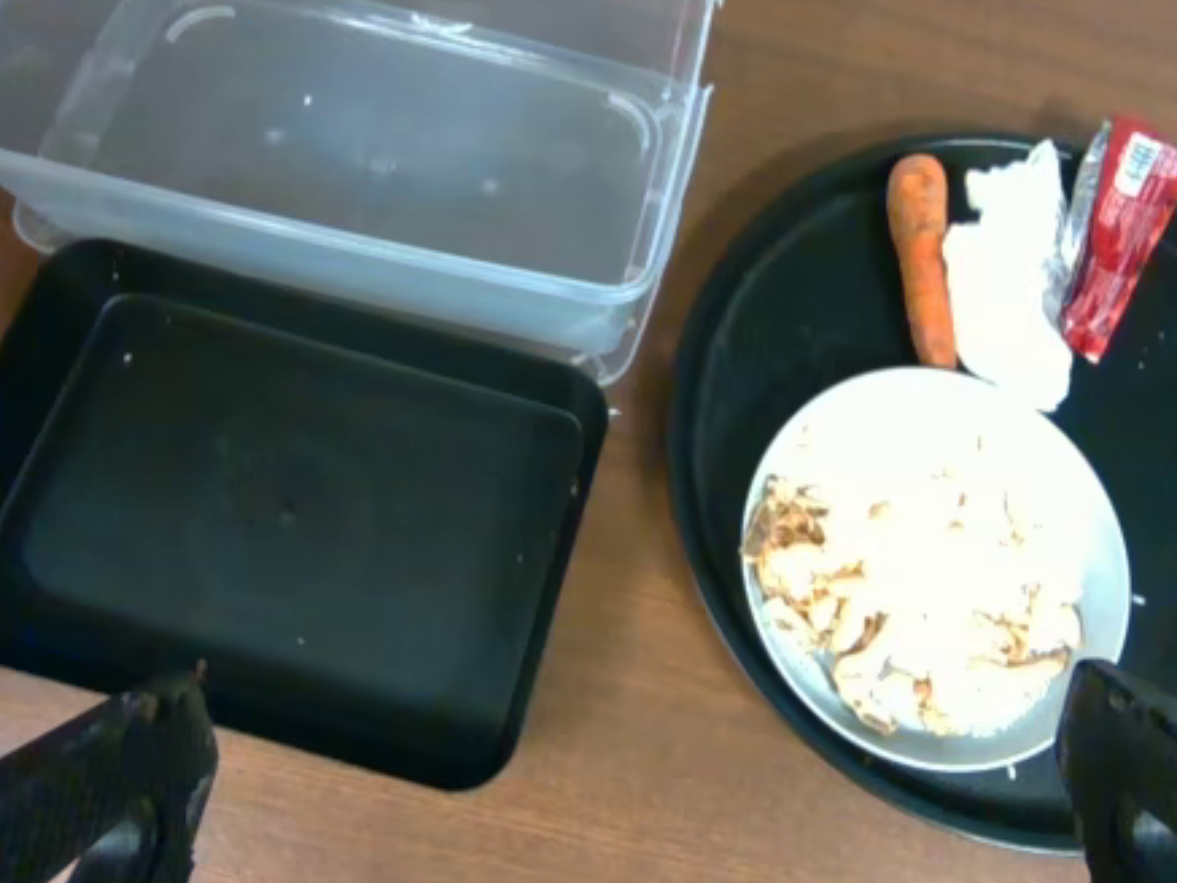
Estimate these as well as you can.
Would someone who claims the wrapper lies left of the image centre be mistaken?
yes
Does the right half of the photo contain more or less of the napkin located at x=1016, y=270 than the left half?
more
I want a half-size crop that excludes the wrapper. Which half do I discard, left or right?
right
